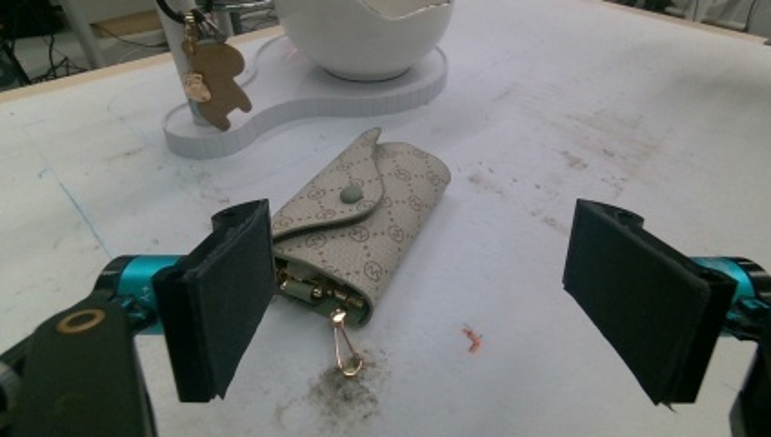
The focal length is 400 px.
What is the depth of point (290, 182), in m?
0.237
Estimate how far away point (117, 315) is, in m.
0.064
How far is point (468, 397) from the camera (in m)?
0.148
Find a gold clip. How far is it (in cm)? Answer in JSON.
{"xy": [351, 368], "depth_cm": 15.5}
